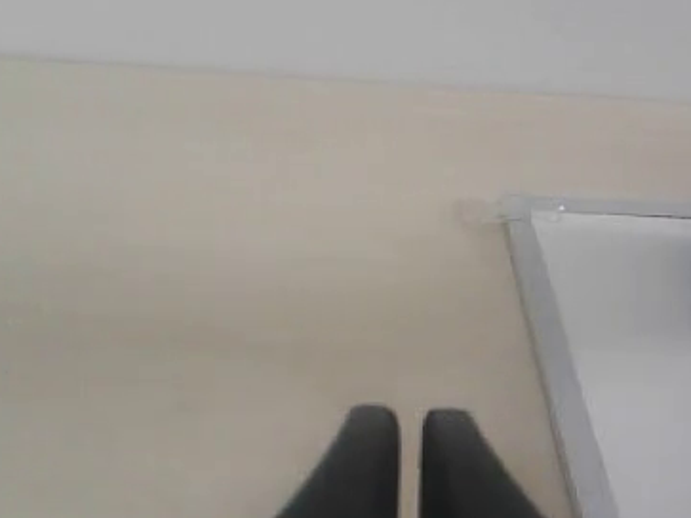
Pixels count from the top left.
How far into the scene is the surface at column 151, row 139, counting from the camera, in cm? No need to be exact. 58 cm.
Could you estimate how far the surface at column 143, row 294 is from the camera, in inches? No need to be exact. 18 in.
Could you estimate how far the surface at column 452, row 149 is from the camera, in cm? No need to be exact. 59 cm.
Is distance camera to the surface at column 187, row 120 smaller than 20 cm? No.
